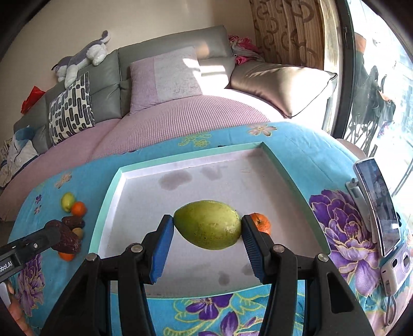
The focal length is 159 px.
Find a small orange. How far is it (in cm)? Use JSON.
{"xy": [261, 222], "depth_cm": 16.6}
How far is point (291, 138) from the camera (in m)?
0.338
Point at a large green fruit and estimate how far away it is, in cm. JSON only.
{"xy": [207, 224], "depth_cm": 10.4}
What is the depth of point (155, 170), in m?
0.299
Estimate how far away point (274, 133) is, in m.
0.362
